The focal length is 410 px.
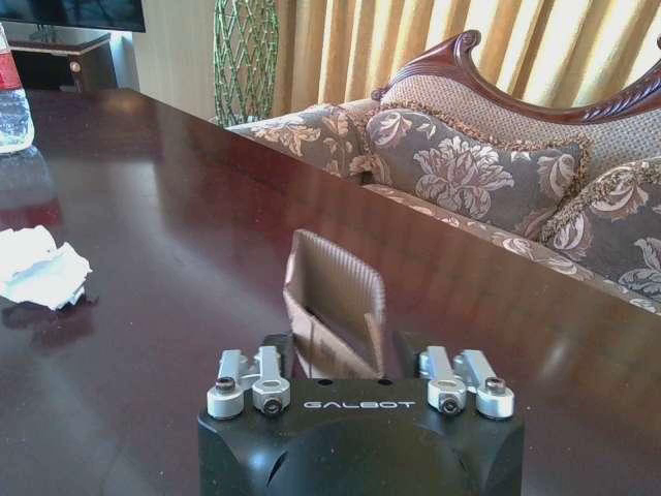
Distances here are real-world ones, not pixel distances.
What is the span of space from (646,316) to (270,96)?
1.996m

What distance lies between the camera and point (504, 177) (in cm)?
120.8

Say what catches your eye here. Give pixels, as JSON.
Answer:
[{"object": "beige scrap", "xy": [336, 320]}]

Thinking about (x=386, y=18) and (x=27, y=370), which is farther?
(x=386, y=18)

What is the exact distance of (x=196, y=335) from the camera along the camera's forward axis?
23.7cm

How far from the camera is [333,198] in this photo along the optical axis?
0.399 m

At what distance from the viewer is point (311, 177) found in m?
0.437

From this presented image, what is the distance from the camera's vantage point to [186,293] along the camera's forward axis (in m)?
0.266

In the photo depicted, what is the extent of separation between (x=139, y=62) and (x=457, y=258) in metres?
2.584

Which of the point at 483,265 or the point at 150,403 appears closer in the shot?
the point at 150,403

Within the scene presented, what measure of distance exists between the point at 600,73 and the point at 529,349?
1858 millimetres

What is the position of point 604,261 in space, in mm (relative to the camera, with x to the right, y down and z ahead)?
(725, 29, 1044)

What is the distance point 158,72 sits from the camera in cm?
245.1

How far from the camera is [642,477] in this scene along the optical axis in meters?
0.189

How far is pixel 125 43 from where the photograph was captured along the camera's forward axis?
7.563 ft

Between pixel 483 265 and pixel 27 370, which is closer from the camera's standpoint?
pixel 27 370

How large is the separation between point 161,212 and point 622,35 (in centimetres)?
191.4

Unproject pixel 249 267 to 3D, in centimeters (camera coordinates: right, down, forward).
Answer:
(-5.6, 1.2, 29.4)
